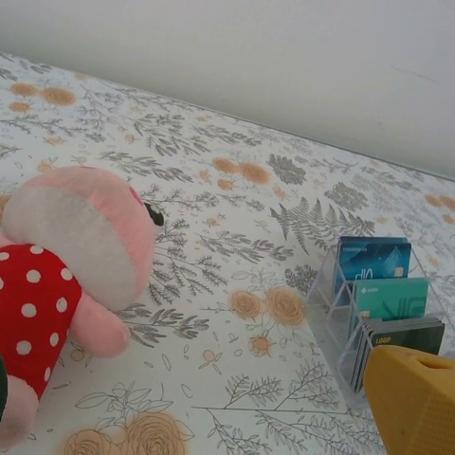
**Question:** As the camera sees it, are both 'the gripper isn't right of the pink plush toy' and 'the pink plush toy isn't left of the gripper' true?
**Answer:** no

**Question:** Turning the image 90 degrees clockwise, in which half would the pink plush toy land, bottom or top?
**Answer:** top

